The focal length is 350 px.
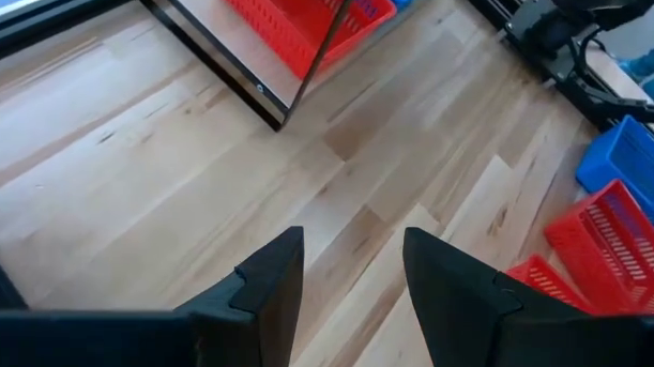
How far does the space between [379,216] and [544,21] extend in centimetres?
41.7

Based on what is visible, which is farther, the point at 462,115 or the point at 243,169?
the point at 462,115

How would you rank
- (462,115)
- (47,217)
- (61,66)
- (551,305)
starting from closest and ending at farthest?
1. (551,305)
2. (47,217)
3. (61,66)
4. (462,115)

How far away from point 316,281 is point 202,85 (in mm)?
228

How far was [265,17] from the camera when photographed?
304mm

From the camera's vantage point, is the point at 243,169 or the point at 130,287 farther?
the point at 243,169

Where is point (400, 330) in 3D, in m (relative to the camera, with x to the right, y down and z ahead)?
(0.073, 0.144, 0.339)

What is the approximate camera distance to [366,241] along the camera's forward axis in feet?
1.174

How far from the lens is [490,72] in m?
0.512

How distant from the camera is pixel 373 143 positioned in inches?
15.74

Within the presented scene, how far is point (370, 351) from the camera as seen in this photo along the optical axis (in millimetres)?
323

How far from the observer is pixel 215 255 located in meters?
0.306

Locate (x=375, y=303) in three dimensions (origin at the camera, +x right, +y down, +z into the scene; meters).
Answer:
(0.047, 0.118, 0.339)

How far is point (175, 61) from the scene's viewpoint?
352mm

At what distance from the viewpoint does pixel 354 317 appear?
32.8cm

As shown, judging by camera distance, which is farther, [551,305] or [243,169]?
[243,169]

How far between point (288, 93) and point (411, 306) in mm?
244

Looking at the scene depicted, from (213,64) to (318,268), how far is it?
0.236 metres

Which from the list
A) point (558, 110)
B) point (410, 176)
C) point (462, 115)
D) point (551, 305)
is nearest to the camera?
point (551, 305)

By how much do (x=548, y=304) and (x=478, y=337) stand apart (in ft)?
0.046

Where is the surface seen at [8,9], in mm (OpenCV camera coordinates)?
(-276, -151, 300)

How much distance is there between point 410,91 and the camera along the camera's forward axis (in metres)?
0.446

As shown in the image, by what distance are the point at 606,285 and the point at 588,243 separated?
55mm
